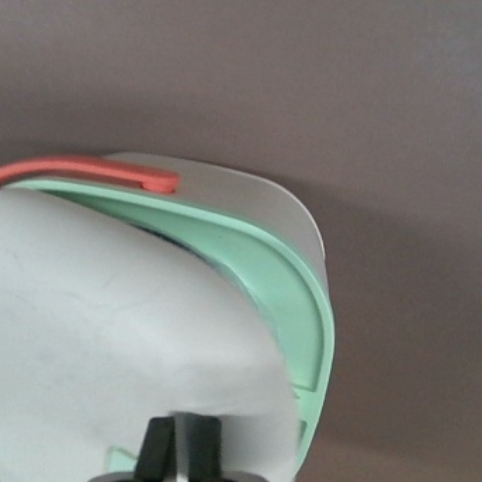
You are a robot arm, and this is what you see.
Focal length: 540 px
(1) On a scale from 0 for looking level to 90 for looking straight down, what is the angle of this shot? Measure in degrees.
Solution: 72°
